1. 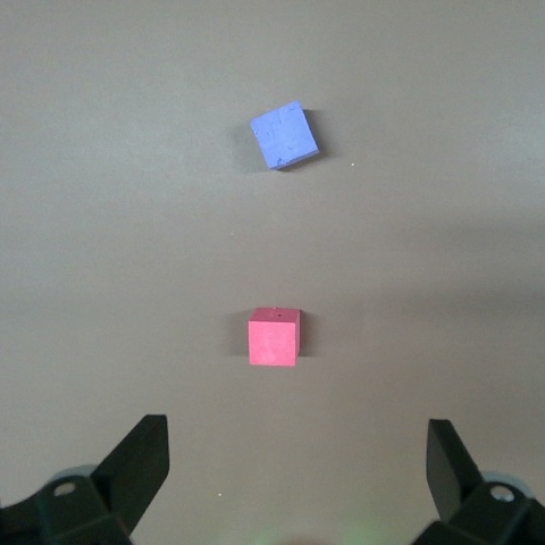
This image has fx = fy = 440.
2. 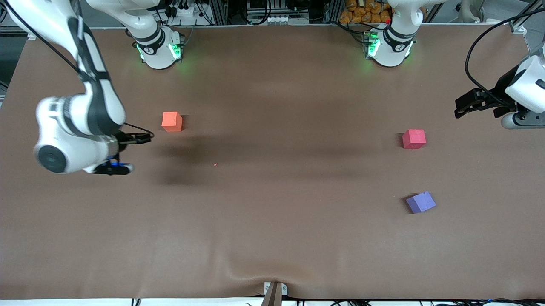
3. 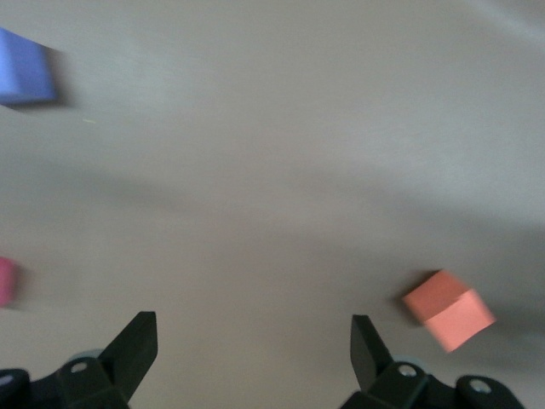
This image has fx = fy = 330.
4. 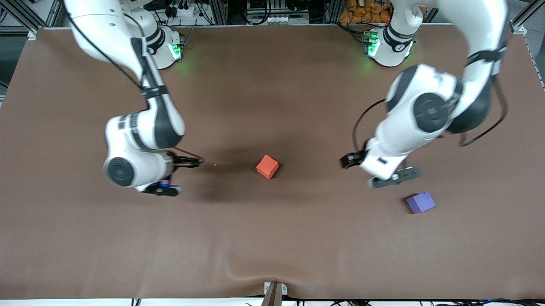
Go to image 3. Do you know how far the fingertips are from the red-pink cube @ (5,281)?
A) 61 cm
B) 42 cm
B)
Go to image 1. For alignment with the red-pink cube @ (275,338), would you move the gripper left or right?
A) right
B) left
B)
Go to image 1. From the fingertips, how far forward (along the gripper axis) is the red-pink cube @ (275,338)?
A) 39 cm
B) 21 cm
A)
